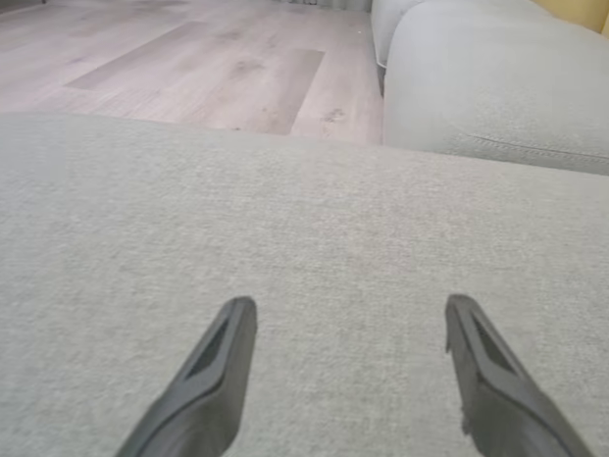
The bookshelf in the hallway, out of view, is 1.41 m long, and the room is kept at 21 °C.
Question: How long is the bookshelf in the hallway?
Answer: 1.41 m

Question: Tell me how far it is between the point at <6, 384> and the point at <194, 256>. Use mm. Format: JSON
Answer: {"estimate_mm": 89}

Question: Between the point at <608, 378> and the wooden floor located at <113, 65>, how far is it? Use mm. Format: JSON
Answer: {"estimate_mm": 1912}

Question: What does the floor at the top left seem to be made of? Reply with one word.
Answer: Wood

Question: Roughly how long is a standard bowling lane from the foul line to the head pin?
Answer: About 18.3 metres (60 feet)

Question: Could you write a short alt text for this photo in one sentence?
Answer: A gripper hovers over a grey fabric surface with a pale plank floor behind it.

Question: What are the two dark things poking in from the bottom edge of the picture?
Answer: Gripper fingers

